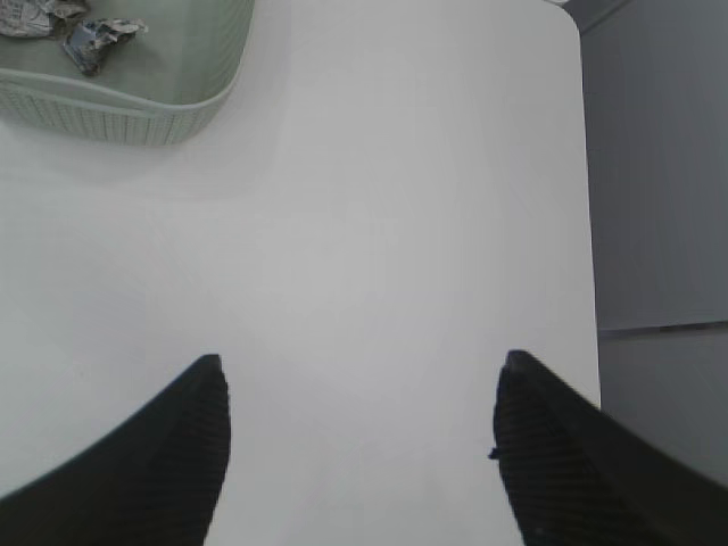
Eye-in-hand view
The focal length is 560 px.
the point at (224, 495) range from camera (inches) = 13
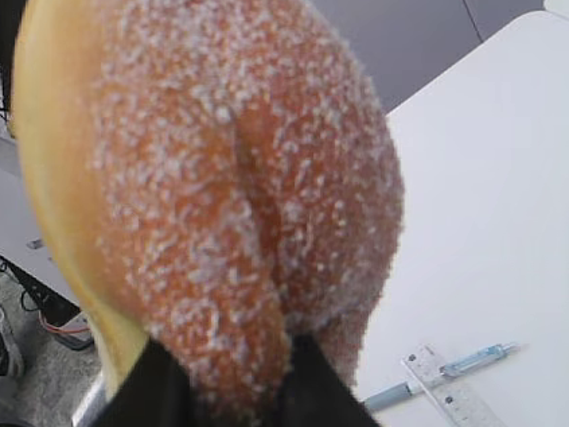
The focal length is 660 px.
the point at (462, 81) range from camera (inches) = 32
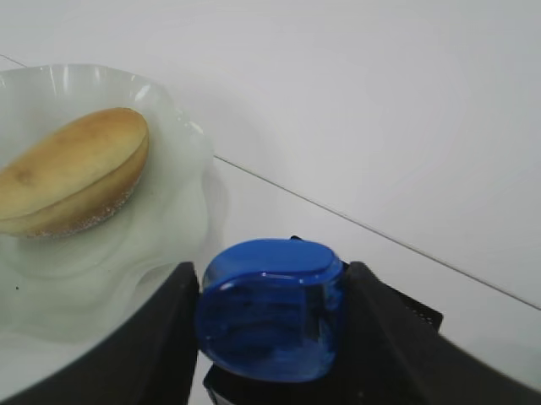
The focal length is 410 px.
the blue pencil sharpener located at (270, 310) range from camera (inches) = 4
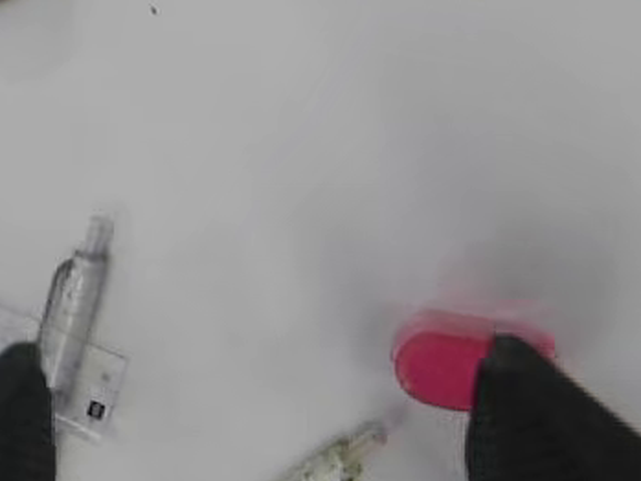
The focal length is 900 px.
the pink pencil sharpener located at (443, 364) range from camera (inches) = 9
